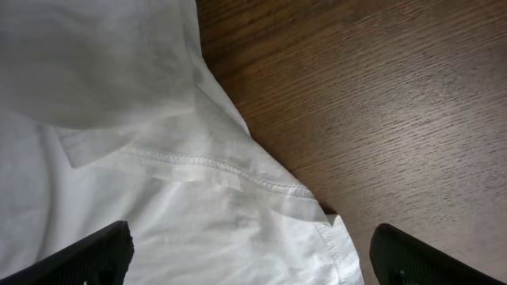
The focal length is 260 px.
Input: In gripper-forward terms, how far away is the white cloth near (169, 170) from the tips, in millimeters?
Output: 75 mm.
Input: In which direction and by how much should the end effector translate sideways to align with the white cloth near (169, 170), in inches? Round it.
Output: 2 in left.
